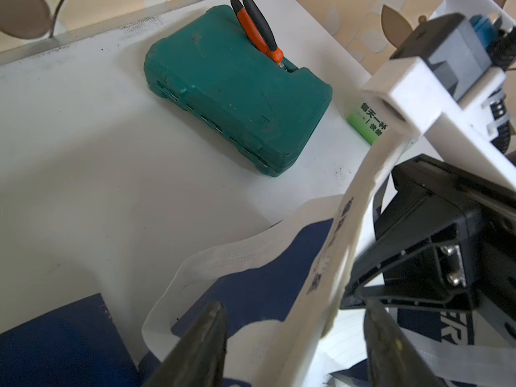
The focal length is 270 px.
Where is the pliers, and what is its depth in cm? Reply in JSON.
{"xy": [258, 23], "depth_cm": 39.8}
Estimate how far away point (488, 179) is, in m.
0.147
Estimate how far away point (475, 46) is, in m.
0.129
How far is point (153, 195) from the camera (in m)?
0.327
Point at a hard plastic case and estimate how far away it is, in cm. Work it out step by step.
Pixel: (237, 90)
Edges: (172, 35), (309, 136)
Span in pixels = √((309 − 172)² + (136 − 35)²) = 170 px
Physical span ≈ 23.4 cm
Depth = focal length × physical span ÷ span in pixels = 270 × 23.4 ÷ 170 = 37.2 cm
